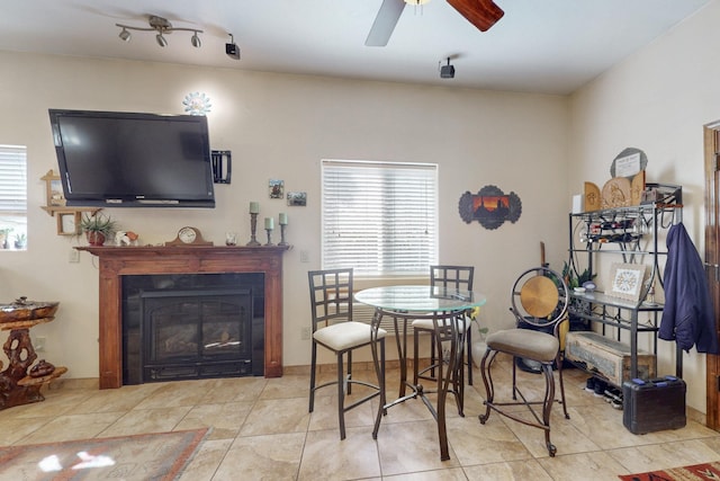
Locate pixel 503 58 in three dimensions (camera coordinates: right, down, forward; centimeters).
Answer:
(131, -166, 266)

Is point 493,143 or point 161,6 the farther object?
point 493,143

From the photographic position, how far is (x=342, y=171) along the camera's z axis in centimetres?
312

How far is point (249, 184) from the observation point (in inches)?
115

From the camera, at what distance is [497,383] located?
8.80ft

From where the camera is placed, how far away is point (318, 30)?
2.32m

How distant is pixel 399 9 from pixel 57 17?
2575mm

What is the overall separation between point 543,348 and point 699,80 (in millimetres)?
2285

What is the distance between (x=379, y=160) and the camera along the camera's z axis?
3.10m

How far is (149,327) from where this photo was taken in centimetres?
276

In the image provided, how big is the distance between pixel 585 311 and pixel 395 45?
2949 mm

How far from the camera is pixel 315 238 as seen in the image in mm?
3000

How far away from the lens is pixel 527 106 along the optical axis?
130 inches

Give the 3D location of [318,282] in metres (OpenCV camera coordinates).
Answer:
(-0.42, 0.42, 2.96)

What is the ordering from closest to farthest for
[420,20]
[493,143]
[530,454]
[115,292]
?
[530,454], [420,20], [115,292], [493,143]

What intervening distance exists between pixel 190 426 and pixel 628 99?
4.55 m

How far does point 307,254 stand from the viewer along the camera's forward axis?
2988mm

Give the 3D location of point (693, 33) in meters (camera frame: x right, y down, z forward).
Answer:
(2.47, -1.53, 2.16)

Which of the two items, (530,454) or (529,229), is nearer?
(530,454)

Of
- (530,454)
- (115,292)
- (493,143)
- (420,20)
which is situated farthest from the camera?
(493,143)

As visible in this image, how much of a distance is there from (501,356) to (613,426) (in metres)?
1.21

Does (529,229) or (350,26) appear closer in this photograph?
(350,26)

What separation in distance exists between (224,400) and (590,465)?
102 inches
